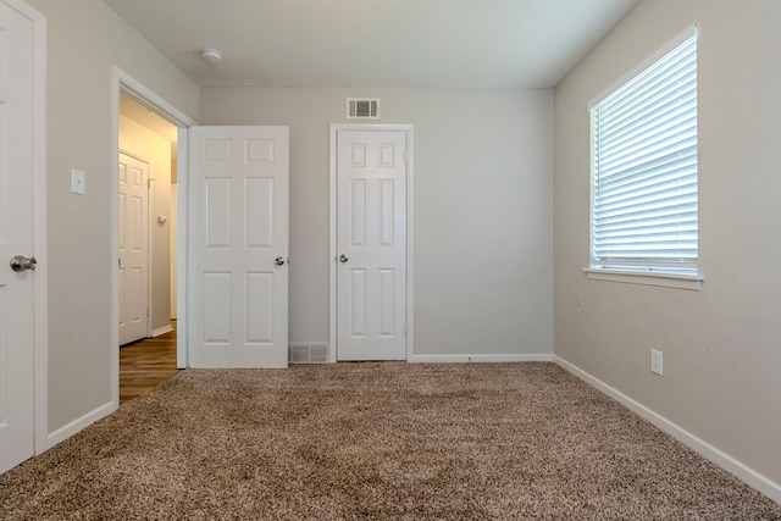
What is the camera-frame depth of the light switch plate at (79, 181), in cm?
205.0
